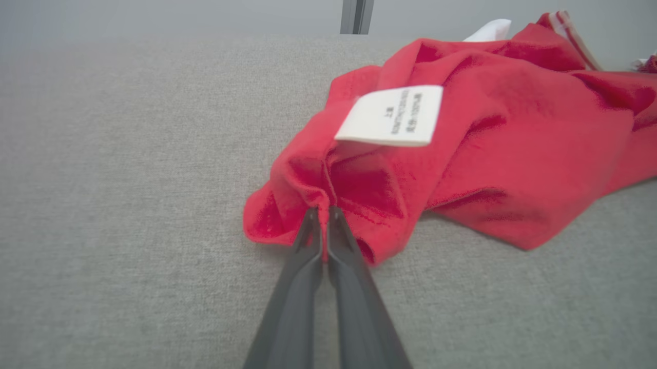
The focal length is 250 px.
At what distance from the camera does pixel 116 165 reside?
0.474 feet

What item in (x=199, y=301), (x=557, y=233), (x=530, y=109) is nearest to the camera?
(x=199, y=301)

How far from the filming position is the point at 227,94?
0.20 m

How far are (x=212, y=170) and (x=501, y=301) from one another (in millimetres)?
164

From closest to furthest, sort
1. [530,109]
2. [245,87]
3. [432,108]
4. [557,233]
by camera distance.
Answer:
1. [432,108]
2. [557,233]
3. [530,109]
4. [245,87]

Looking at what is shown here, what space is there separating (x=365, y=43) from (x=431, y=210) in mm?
241

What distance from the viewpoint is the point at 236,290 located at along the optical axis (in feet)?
0.36

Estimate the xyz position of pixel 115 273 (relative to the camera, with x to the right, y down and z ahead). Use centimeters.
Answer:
(-9.5, 3.5, 10.9)

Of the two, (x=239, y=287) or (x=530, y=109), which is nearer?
(x=239, y=287)

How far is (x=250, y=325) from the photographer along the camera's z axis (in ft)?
0.34

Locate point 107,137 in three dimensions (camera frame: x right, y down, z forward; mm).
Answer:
(-144, -38, 159)

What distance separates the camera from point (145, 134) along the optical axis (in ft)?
0.53

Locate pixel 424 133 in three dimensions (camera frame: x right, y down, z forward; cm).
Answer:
(2.9, -1.9, 7.5)

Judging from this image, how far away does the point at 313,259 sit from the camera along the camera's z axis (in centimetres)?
7.6

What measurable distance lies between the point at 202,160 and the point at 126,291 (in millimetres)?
78

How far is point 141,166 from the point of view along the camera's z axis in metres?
0.14

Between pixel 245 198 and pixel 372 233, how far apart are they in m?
0.07

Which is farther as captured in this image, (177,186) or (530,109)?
(530,109)

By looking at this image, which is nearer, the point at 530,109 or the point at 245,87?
the point at 530,109

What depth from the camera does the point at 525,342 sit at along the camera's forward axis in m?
0.11

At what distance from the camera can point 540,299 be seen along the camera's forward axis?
117 mm

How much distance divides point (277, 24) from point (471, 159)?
572 millimetres

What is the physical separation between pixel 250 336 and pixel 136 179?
0.11m
